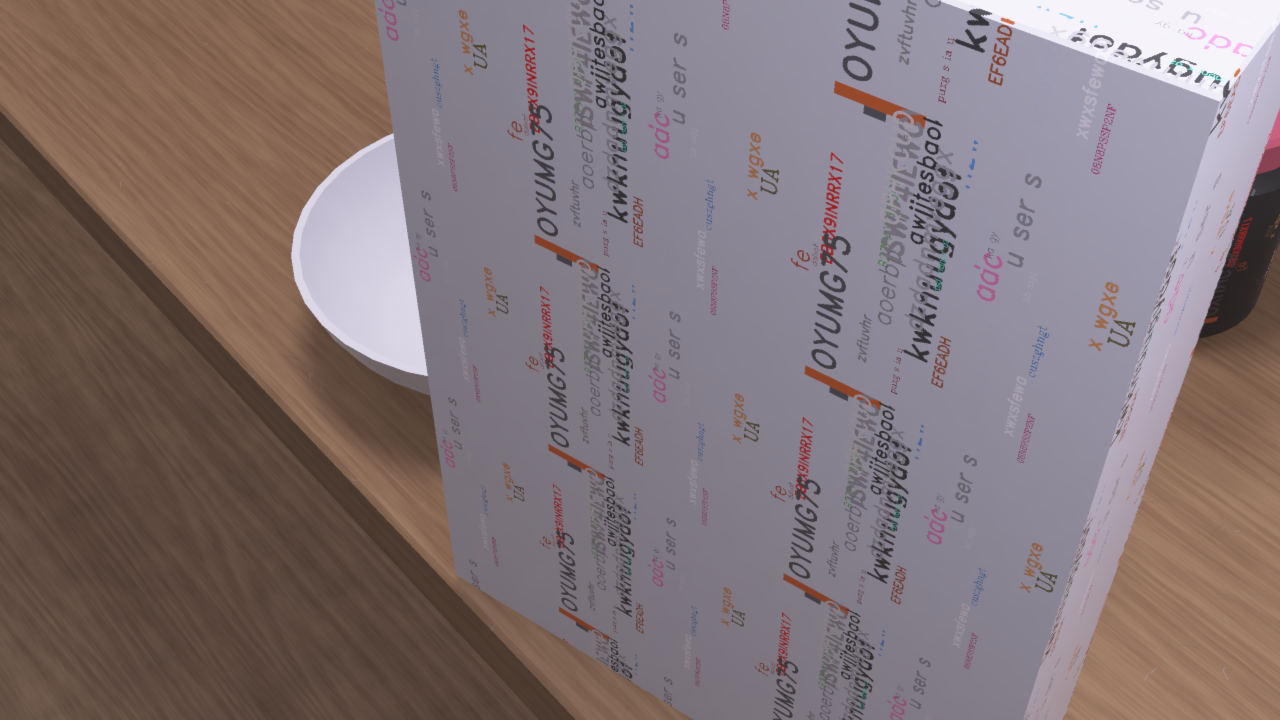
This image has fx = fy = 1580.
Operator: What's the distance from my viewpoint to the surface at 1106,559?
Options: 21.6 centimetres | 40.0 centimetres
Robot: 40.0 centimetres
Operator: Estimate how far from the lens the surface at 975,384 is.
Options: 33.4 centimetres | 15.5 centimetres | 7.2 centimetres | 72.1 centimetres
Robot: 33.4 centimetres
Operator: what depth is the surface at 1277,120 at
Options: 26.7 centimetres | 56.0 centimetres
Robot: 56.0 centimetres
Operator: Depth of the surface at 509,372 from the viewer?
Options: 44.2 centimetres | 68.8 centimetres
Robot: 44.2 centimetres
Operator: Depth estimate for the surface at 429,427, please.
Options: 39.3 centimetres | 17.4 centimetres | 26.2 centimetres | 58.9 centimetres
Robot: 58.9 centimetres
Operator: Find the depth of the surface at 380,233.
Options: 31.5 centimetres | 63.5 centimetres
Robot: 63.5 centimetres
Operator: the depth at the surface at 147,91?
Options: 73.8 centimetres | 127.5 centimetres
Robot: 73.8 centimetres
